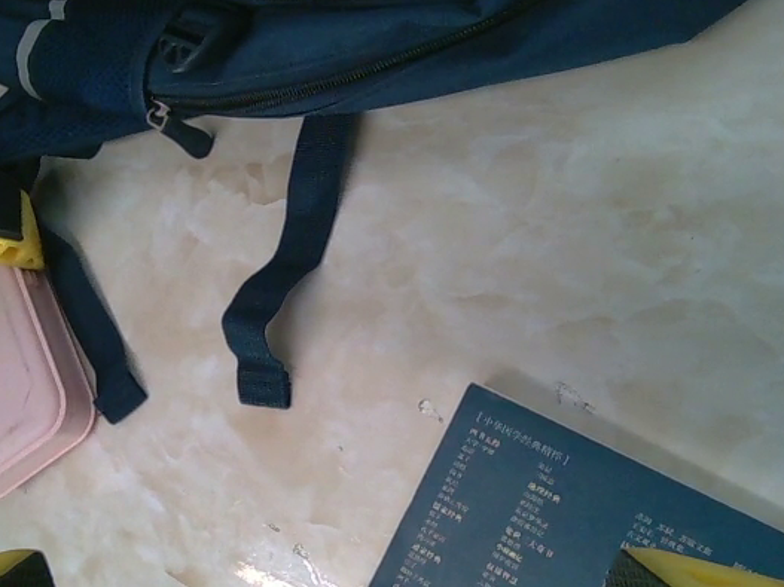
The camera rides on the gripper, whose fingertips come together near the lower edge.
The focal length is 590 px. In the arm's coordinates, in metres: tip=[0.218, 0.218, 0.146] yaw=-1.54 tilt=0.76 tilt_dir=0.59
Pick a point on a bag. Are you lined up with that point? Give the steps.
Bag: pixel (97, 69)
Where the gripper would land, going straight down: (492, 514)
Error right in the image ~ -0.154 m
Error up in the image ~ 0.195 m
Image right, in the arm's axes = (cos(yaw), sin(yaw)) = (cos(-1.54), sin(-1.54)) = (0.031, -1.000)
Image up, in the arm's axes = (-sin(yaw), cos(yaw)) = (1.000, 0.031)
Move = error right * image right + error up * image up = -0.154 * (0.031, -1.000) + 0.195 * (1.000, 0.031) = (0.190, 0.160) m
Goal = tip + move = (0.218, 0.218) + (0.190, 0.160) = (0.408, 0.378) m
Length of the move = sqrt(0.190**2 + 0.160**2) = 0.248 m
Lined up (within 0.02 m)? 0.248 >= 0.02, so no
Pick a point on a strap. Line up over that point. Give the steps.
Strap: pixel (121, 393)
Where the gripper would land, going straight down: (492, 514)
Error right in the image ~ -0.181 m
Error up in the image ~ 0.055 m
Image right, in the arm's axes = (cos(yaw), sin(yaw)) = (cos(-1.54), sin(-1.54)) = (0.031, -1.000)
Image up, in the arm's axes = (-sin(yaw), cos(yaw)) = (1.000, 0.031)
Move = error right * image right + error up * image up = -0.181 * (0.031, -1.000) + 0.055 * (1.000, 0.031) = (0.049, 0.183) m
Goal = tip + move = (0.218, 0.218) + (0.049, 0.183) = (0.267, 0.401) m
Length of the move = sqrt(0.049**2 + 0.183**2) = 0.189 m
Lined up already (within 0.02 m)? 0.189 >= 0.02, so no
